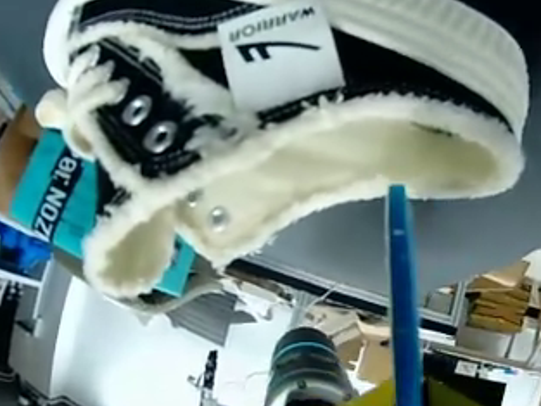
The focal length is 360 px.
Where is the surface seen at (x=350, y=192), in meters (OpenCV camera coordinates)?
(0.037, -0.005, 0.167)

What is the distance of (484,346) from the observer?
2658 millimetres

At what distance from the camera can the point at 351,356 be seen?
68.06 inches

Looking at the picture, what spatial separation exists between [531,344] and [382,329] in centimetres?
240.9

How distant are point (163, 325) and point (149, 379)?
1.809ft

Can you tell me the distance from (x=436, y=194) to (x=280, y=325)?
3.142m

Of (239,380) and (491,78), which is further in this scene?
(239,380)

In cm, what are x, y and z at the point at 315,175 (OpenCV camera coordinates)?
(2.1, -1.3, 17.2)

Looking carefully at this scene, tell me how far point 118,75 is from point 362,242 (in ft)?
1.188

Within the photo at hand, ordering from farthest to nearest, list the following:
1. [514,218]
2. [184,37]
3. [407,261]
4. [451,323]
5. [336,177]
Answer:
[451,323]
[514,218]
[336,177]
[184,37]
[407,261]

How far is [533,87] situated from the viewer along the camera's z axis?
121 millimetres

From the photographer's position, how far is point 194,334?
316.5 centimetres

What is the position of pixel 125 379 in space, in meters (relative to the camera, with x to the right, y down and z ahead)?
(-1.595, 1.604, 3.135)

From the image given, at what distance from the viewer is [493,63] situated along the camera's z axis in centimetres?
10.5

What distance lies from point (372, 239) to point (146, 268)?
0.309 m

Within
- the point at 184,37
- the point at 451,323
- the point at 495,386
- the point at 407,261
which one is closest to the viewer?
the point at 407,261

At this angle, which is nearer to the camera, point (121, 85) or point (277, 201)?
point (121, 85)

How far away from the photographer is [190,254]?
736 mm

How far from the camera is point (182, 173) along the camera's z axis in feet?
0.338

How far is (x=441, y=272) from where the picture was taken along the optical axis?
42.2cm

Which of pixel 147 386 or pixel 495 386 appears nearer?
pixel 495 386

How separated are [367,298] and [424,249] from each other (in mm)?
1035

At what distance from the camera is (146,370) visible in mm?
3133
